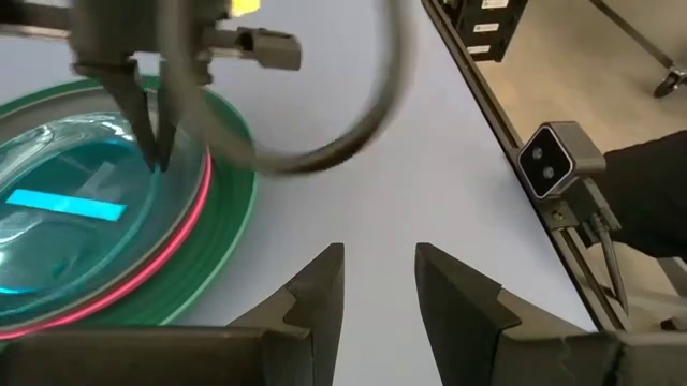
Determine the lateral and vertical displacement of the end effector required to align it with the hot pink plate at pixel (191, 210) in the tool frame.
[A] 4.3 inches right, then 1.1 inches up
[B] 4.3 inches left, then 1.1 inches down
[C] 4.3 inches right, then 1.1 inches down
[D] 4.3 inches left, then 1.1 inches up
[B] 4.3 inches left, then 1.1 inches down

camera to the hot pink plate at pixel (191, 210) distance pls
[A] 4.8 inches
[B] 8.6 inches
[B] 8.6 inches

